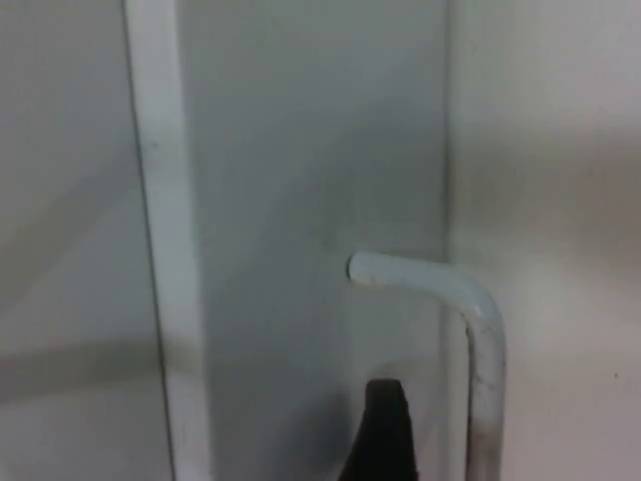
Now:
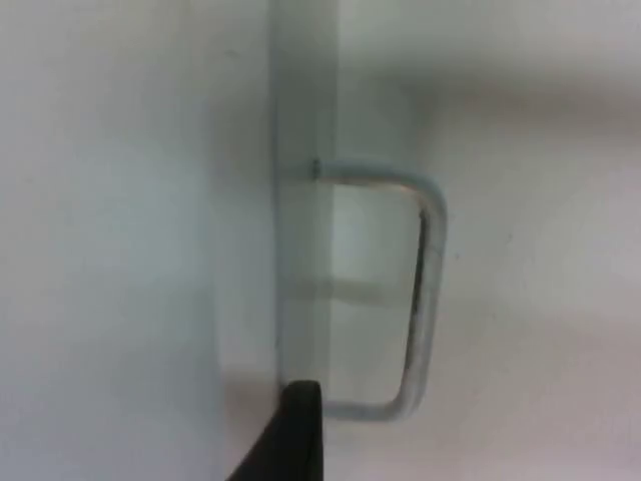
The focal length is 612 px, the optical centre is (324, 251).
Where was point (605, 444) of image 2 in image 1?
out of view
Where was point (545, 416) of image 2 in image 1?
out of view
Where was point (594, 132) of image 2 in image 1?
out of view
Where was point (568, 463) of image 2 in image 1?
out of view
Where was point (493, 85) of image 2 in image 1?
out of view
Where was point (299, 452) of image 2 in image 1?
on the gripper
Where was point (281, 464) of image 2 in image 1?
on the gripper
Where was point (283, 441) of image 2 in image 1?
on the gripper
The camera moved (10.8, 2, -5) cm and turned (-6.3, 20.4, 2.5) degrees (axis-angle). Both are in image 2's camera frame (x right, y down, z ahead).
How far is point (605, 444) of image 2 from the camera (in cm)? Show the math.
Match in image 1: out of view, so can't triangulate
Depth ≈ 17.5 cm
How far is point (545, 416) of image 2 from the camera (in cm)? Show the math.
Match in image 1: out of view, so can't triangulate
Depth ≈ 17.7 cm
